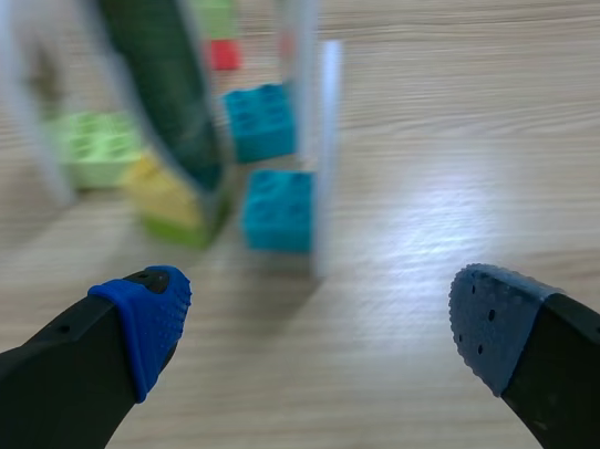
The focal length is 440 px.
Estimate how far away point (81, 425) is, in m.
0.084
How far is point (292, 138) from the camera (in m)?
0.220
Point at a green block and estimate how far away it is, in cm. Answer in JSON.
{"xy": [94, 148], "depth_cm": 21.0}
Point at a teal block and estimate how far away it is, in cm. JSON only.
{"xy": [279, 210], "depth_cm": 19.5}
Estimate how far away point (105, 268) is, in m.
0.203
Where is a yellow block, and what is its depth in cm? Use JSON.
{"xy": [163, 198], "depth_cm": 18.7}
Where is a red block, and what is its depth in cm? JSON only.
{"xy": [223, 53], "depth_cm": 25.7}
